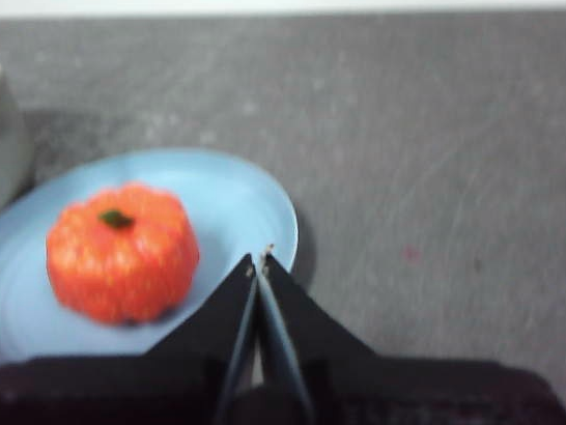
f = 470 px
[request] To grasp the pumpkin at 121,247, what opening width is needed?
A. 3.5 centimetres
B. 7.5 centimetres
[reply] B
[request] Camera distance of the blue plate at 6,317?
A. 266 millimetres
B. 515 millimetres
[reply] A
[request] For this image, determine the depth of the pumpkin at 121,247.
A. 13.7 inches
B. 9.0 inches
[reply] B
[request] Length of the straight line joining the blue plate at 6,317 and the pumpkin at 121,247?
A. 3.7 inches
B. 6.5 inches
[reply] A
